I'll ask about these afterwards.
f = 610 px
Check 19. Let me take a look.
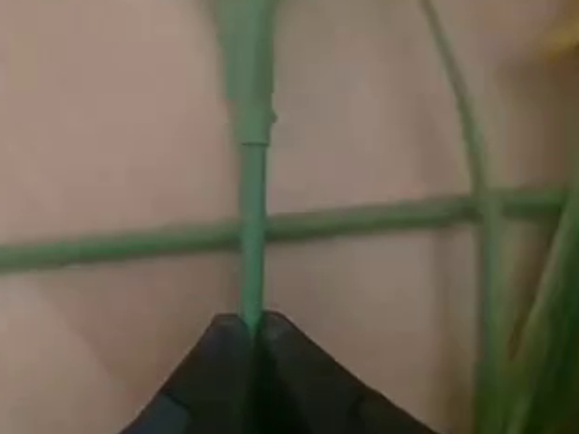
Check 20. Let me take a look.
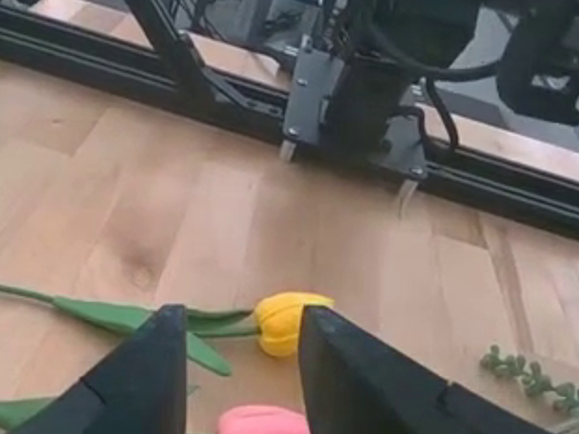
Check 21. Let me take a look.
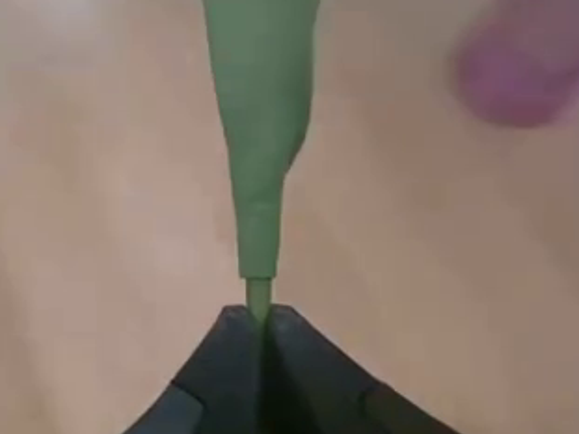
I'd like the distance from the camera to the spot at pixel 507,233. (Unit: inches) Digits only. 12.6
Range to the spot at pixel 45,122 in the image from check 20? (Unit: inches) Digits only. 17.9
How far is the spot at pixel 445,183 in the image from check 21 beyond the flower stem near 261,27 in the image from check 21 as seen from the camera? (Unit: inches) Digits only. 8.6
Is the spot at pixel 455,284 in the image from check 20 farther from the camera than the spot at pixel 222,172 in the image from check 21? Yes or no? yes
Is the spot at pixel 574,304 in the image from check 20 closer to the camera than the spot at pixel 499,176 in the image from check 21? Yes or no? no
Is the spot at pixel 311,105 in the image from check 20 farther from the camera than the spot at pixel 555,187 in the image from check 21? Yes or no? yes
